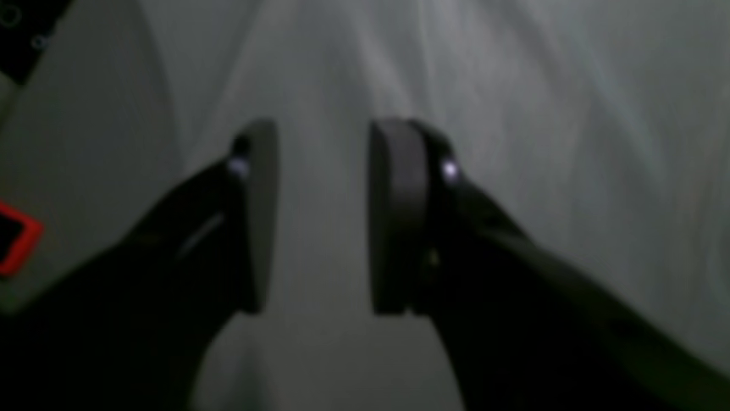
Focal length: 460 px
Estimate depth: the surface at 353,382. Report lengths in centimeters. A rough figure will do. 21 cm
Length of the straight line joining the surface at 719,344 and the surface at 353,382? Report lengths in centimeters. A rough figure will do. 16 cm
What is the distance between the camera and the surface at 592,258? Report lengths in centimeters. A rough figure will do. 22 cm
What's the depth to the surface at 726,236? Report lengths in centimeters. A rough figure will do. 22 cm
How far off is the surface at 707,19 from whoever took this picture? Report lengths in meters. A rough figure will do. 0.24 m
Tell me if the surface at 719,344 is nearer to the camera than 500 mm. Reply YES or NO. YES
